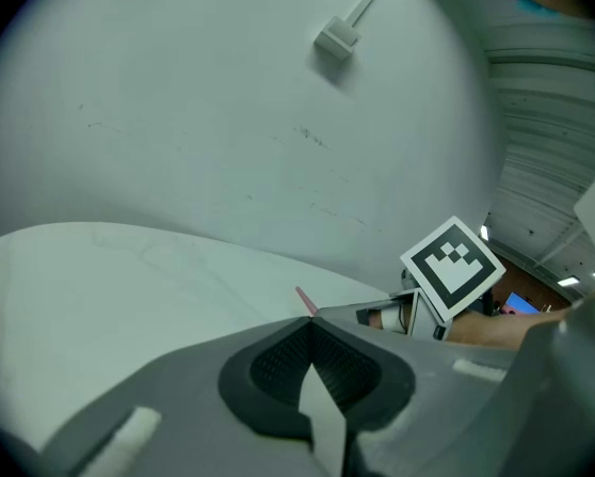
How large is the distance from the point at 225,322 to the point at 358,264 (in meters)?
0.50

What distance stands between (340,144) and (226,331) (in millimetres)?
451

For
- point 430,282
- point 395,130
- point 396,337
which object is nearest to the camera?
point 396,337

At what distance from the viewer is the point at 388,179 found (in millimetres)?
456

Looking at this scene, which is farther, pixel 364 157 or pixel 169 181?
pixel 364 157

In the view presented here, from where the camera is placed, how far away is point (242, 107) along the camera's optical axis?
0.27 metres

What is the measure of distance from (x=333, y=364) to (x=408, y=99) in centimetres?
67.5

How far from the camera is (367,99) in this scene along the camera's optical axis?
326 millimetres

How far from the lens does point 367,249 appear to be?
0.55m

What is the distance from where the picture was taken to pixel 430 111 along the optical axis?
1.256 ft

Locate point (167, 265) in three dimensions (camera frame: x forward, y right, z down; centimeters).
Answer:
(23.4, -22.0, 4.5)

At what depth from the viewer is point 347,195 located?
43.6cm

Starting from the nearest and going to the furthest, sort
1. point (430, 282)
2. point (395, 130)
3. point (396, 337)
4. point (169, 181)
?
1. point (396, 337)
2. point (430, 282)
3. point (169, 181)
4. point (395, 130)

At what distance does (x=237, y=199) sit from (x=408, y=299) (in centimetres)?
36.0

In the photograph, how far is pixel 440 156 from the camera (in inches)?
19.18

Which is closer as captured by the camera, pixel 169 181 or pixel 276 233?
pixel 169 181

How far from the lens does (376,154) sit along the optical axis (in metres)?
0.41

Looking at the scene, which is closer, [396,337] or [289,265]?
[396,337]

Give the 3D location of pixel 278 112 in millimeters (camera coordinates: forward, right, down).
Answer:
(296, -44, -272)

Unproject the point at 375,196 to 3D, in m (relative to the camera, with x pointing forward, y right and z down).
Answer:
(0.469, 0.248, -0.133)

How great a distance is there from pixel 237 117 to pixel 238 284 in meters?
0.33

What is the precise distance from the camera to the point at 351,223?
482 millimetres

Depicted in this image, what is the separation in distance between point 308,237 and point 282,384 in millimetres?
392
